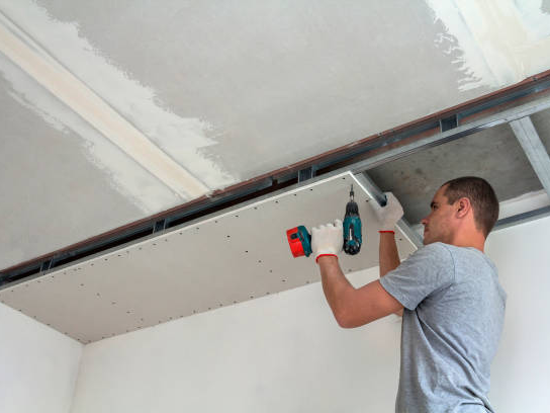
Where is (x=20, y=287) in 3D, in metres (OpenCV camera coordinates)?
(-1.28, 0.41, 3.17)

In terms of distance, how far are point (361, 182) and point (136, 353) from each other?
5.78ft

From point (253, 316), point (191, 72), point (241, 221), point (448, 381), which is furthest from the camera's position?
point (253, 316)

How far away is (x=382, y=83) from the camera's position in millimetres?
2000

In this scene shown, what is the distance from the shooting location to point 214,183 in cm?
250

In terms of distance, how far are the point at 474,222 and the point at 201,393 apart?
1.65 meters

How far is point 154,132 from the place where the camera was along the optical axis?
7.40ft

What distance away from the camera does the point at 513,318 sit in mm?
2316

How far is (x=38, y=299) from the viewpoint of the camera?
10.7 ft

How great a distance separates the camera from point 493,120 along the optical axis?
2068 millimetres

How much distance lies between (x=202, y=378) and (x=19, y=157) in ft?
4.50

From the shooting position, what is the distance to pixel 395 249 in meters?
2.31

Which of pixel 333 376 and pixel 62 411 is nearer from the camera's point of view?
pixel 333 376

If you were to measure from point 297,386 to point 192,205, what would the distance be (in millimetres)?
909

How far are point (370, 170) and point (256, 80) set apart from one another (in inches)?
27.4

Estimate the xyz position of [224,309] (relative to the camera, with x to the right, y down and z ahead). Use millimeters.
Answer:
(-257, 527, 3214)

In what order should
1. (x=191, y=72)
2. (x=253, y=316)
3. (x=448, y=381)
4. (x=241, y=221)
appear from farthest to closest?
(x=253, y=316) > (x=241, y=221) > (x=191, y=72) > (x=448, y=381)

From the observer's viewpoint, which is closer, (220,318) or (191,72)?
(191,72)

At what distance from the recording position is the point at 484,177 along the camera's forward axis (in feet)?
8.22

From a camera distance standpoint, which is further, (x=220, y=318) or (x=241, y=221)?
(x=220, y=318)

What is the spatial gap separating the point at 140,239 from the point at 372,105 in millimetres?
1239

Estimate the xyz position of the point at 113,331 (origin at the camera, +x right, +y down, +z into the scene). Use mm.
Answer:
(-905, 701, 3518)

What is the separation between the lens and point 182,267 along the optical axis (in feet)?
9.56
